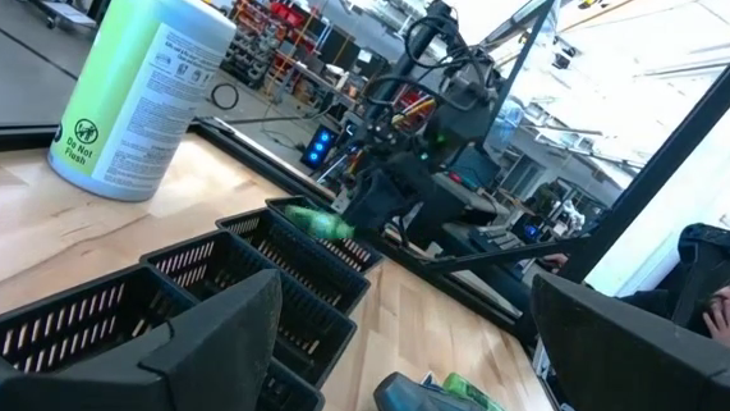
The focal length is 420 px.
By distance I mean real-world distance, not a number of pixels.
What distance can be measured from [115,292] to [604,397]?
28.8 cm

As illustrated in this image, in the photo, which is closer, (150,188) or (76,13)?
(150,188)

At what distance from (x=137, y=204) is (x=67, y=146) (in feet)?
0.283

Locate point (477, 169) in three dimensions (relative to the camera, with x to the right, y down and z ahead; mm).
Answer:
(350, -111, 1286)

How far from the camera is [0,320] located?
0.212m

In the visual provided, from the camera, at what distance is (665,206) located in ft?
12.764

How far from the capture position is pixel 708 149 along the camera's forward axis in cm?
375.1

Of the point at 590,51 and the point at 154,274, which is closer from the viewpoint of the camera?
the point at 154,274

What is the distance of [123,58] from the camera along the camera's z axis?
1.251ft

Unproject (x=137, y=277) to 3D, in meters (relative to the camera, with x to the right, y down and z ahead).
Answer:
(-0.156, 0.049, 0.282)

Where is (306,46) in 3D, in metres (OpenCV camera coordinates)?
(-0.662, -1.783, 4.709)

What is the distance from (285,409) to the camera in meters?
0.269

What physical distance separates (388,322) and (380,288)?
0.084m

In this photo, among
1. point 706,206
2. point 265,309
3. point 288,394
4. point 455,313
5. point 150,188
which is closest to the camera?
point 265,309

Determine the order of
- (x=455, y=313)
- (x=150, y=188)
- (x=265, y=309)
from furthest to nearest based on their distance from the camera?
(x=455, y=313)
(x=150, y=188)
(x=265, y=309)

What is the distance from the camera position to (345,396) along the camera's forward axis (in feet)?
1.244

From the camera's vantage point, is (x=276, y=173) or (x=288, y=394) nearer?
(x=288, y=394)

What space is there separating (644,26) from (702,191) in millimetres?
1714

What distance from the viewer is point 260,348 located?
0.091m

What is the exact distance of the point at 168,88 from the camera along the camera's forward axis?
0.403 m

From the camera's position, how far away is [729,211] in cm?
360.0

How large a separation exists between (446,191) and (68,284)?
88.2 cm

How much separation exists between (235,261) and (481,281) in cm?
70.4
